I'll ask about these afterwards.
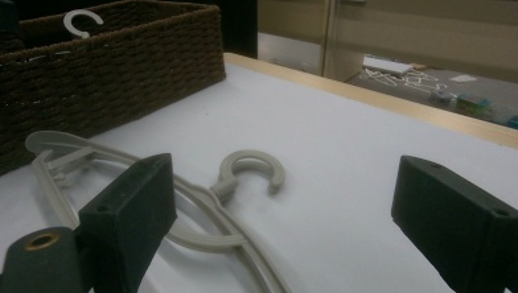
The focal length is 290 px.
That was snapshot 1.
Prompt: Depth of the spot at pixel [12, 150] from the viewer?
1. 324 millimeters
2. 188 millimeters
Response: 1.

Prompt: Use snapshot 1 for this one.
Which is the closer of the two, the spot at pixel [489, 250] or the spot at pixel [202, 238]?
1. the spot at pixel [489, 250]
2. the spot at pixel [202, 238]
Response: 1.

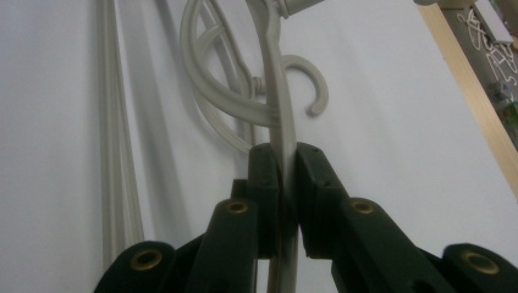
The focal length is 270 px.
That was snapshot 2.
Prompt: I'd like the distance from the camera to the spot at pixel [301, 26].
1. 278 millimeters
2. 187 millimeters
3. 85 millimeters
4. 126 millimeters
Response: 1.

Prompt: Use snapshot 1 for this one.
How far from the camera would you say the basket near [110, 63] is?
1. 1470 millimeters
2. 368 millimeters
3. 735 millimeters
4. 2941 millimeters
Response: 2.

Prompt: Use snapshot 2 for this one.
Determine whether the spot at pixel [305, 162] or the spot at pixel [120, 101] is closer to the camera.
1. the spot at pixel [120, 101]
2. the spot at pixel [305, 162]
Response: 2.

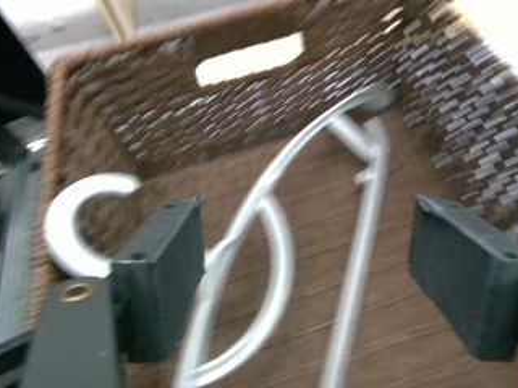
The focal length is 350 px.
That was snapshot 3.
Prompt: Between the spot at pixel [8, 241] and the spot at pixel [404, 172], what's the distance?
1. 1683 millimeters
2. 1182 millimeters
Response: 2.

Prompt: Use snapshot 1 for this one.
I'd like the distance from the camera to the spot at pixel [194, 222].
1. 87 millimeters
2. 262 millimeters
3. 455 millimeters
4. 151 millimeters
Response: 2.

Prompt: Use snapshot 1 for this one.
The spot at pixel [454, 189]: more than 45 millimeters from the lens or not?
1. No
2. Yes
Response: 2.

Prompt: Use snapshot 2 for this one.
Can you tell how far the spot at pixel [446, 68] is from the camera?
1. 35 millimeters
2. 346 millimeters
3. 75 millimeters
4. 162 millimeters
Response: 2.

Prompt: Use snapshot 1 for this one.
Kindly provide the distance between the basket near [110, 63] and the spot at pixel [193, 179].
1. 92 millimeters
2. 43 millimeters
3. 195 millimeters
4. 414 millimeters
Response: 3.

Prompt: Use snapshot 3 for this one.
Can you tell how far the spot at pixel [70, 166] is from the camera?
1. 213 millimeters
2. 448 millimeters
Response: 1.

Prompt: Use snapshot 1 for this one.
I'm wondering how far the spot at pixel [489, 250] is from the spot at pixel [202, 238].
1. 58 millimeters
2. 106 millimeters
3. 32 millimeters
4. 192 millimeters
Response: 4.

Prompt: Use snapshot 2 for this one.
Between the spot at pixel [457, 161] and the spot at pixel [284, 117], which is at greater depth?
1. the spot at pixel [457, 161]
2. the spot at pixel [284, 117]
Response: 1.

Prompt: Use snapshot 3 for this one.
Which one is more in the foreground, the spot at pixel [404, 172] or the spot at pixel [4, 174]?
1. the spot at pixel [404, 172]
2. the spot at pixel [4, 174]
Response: 1.

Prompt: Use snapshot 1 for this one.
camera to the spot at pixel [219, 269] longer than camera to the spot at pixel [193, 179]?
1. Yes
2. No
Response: 2.

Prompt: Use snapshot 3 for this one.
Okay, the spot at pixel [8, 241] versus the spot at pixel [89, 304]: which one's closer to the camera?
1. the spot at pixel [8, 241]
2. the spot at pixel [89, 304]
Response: 2.

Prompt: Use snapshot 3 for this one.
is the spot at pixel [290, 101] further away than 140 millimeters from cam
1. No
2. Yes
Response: 2.

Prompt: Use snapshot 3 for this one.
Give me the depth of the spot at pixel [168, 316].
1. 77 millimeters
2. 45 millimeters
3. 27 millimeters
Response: 1.

